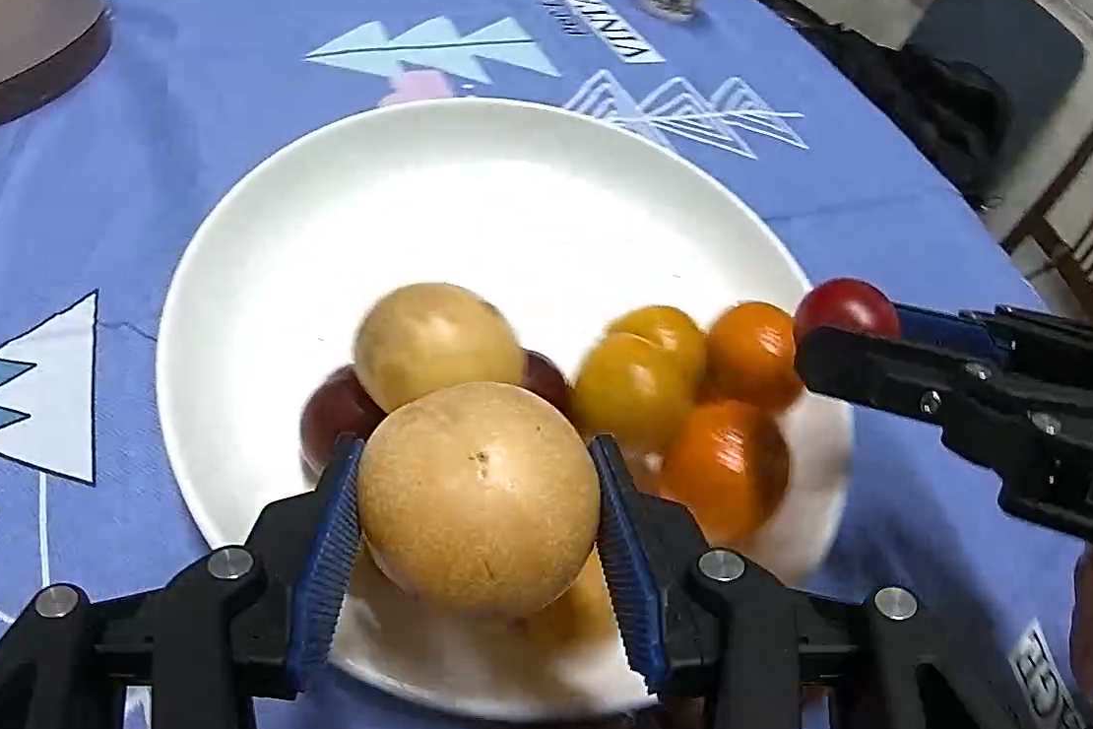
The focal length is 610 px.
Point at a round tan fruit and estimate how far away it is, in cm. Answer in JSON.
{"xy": [478, 480], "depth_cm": 9.4}
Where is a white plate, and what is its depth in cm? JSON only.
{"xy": [565, 218], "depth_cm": 28.1}
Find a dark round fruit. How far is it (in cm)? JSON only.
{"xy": [336, 409], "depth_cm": 16.8}
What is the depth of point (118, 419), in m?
0.20
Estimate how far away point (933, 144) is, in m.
0.88
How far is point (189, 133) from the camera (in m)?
0.30
